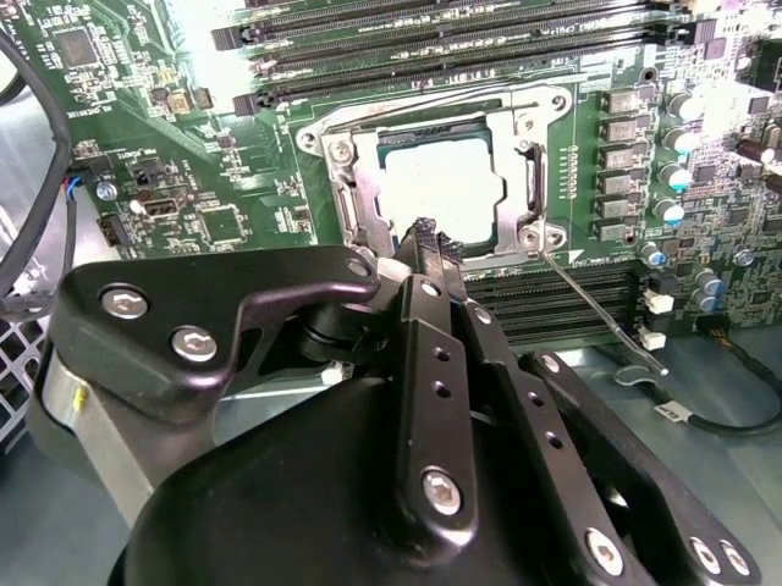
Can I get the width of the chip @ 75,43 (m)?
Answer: I'd put it at 0.011 metres.
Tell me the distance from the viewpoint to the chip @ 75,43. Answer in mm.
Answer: Its depth is about 169 millimetres.
